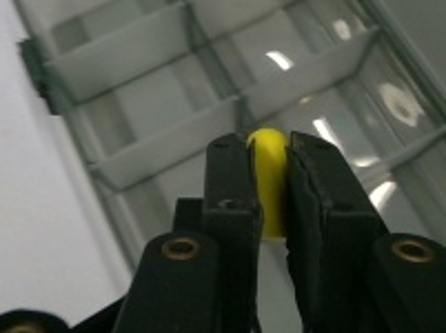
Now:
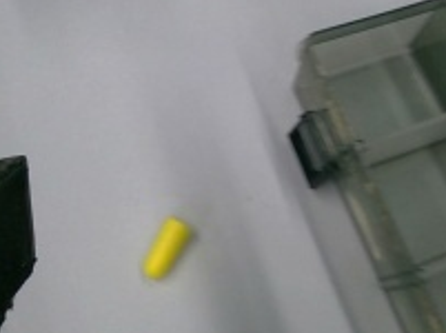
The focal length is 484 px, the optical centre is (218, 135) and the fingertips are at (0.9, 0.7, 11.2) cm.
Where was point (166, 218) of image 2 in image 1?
out of view
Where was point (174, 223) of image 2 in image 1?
out of view
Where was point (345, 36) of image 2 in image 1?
out of view
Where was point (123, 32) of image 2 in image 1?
out of view
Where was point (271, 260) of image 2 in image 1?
[22, 182]
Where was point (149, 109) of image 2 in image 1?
out of view
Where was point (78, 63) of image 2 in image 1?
out of view
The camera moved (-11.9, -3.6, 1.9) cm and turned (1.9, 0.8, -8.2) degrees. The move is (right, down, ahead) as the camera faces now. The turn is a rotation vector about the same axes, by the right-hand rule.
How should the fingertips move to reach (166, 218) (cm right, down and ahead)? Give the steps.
Match in image 1: out of view, so can't triangulate
Depth by eye ≈ 20.6 cm
Right of the camera = (x - centre x) · depth / focal length = (166 - 218) · 20.6 / 484 = -2.2 cm
Down from the camera = (y - centre y) · depth / focal length = (218 - 135) · 20.6 / 484 = 3.5 cm
From the fingertips = (right, down, depth) - fingertips = (-2.2, 3.5, 20.6) - (0.9, 0.7, 11.2) = (-3.1, 2.8, 9.4) cm
Between the fingers? no
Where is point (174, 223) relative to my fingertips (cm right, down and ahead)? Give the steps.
Match in image 1: out of view, so can't triangulate
Depth by eye ≈ 19.5 cm
Right of the camera = (x - centre x) · depth / focal length = (174 - 218) · 19.5 / 484 = -1.8 cm
Down from the camera = (y - centre y) · depth / focal length = (223 - 135) · 19.5 / 484 = 3.5 cm
From the fingertips = (right, down, depth) - fingertips = (-1.8, 3.5, 19.5) - (0.9, 0.7, 11.2) = (-2.7, 2.8, 8.3) cm
Between the fingers? no
